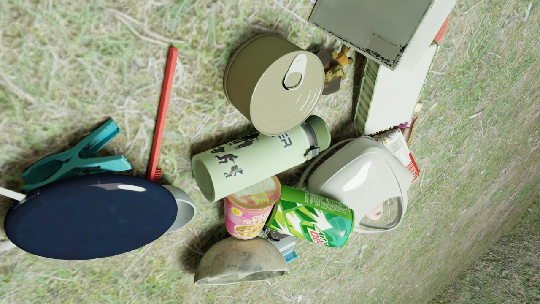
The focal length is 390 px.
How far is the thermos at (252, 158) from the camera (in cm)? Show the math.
Opposite edges: (196, 181), (329, 130)
Real size across the line of sight ≈ 23.0 cm
Apparent size = √((329 - 196)² + (181 - 130)²) = 142 px
Distance = focal length · real size / apparent size = 390 · 23.0 / 142 = 63.2 cm
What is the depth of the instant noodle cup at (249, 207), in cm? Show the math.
Opposite edges: (224, 220), (280, 195)
Real size across the line of sight ≈ 10.5 cm
Apparent size = √((280 - 224)² + (220 - 195)²) = 61 px
Distance = focal length · real size / apparent size = 390 · 10.5 / 61 = 67.1 cm
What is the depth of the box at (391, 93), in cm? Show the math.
Opposite edges: (433, 41), (361, 134)
Real size across the line of sight ≈ 21.4 cm
Apparent size = √((433 - 361)² + (134 - 41)²) = 118 px
Distance = focal length · real size / apparent size = 390 · 21.4 / 118 = 70.7 cm
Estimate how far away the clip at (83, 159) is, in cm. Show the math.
Opposite edges: (22, 188), (131, 165)
Real size across the line of sight ≈ 12.7 cm
Apparent size = √((131 - 22)² + (188 - 165)²) = 111 px
Distance = focal length · real size / apparent size = 390 · 12.7 / 111 = 44.6 cm
